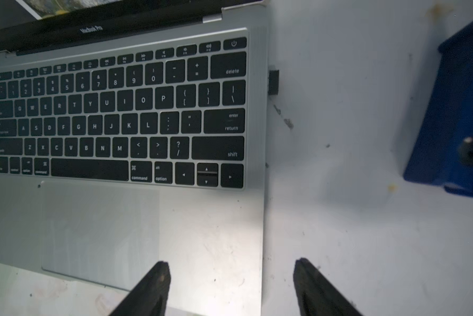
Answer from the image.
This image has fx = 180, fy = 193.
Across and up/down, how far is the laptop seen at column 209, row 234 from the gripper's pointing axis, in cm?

Shift 1.5 centimeters left and 2.3 centimeters down.

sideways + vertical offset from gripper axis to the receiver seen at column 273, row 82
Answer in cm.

Shift 3.2 centimeters right and 8.0 centimeters up.

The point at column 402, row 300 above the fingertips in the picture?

No.

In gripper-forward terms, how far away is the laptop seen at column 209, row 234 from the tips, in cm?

Roughly 4.2 centimeters ahead of the tips.

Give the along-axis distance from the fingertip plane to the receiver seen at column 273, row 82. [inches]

3.0 inches in the pointing direction.

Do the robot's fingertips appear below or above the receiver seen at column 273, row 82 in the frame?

The robot's fingertips appear below the receiver seen at column 273, row 82 in the frame.

